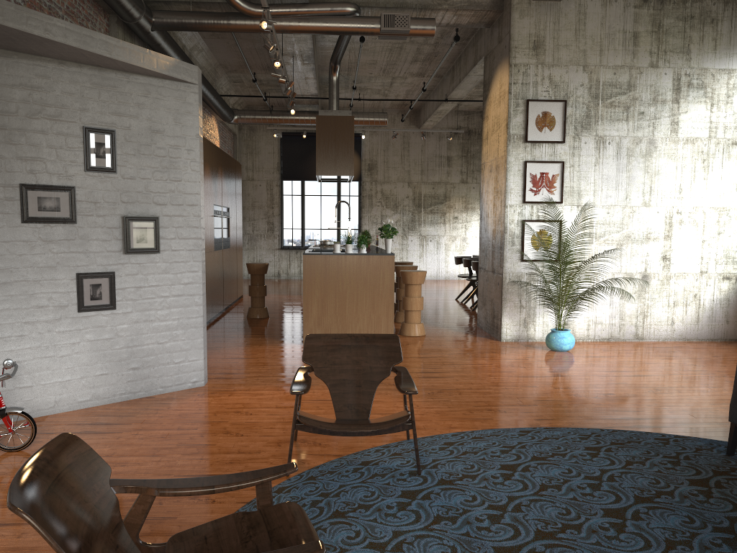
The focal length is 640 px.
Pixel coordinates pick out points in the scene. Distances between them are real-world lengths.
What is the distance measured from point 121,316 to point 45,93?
1.96m

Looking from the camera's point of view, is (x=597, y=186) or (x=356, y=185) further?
(x=356, y=185)

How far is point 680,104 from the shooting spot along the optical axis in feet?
29.2

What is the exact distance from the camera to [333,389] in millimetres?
4643

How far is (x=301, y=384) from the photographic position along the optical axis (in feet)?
14.2

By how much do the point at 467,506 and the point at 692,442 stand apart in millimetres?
2204

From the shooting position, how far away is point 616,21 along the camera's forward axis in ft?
28.7

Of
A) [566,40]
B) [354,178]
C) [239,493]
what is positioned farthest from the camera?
[354,178]

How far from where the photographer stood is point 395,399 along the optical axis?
5.97m

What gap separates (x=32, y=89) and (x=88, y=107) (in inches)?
17.5

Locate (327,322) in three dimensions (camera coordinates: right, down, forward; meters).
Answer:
(-0.56, 0.34, 8.73)

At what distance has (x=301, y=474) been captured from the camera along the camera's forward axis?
413 cm

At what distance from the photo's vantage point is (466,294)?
15829 mm

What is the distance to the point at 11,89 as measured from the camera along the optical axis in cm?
500

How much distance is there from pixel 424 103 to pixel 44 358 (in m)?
15.3

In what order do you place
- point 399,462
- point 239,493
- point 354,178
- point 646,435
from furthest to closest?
point 354,178 > point 646,435 > point 399,462 > point 239,493

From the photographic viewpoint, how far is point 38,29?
15.1 ft

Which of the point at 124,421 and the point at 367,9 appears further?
the point at 367,9

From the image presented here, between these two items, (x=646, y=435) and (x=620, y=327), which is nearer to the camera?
(x=646, y=435)

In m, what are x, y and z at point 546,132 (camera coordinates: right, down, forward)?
(2.46, -2.28, 8.83)

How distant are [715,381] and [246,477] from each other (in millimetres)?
5881

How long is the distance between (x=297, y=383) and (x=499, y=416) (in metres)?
2.00

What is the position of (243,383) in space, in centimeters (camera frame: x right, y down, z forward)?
(-128, 89, 656)
